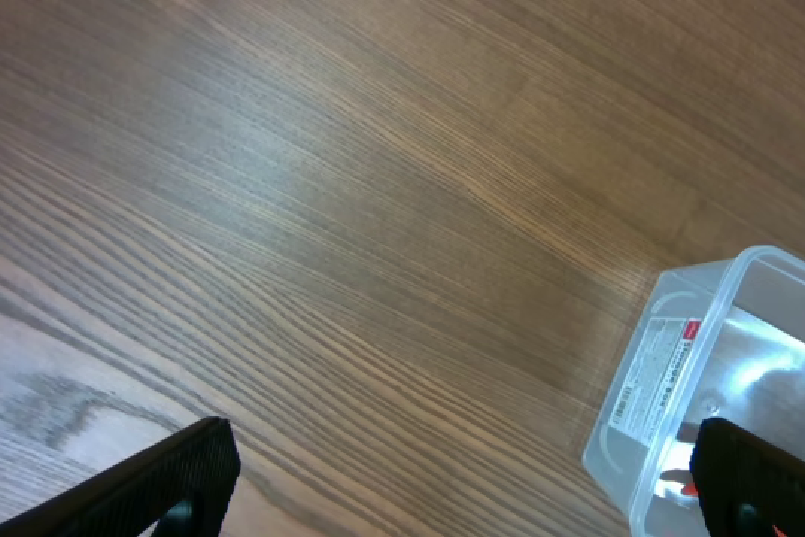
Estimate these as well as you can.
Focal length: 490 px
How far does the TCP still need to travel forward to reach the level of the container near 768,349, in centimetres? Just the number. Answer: 24.3
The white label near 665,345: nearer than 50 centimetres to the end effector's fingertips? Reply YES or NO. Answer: YES
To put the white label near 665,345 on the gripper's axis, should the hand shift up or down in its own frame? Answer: down
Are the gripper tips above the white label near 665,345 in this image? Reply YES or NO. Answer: NO
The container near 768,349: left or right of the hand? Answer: right
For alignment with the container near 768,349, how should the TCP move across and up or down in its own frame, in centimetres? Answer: right by 23.7; down by 15.1
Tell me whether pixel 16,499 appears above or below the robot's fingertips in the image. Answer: below
